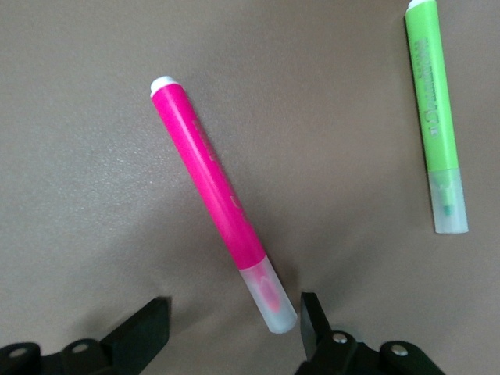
- Gripper needs to face the marker at pixel [212, 196]. What's the shift across and up/down?
(A) left by 0.3 in, up by 2.4 in
(B) left by 0.3 in, down by 2.4 in
- (A) left by 0.3 in, up by 2.4 in
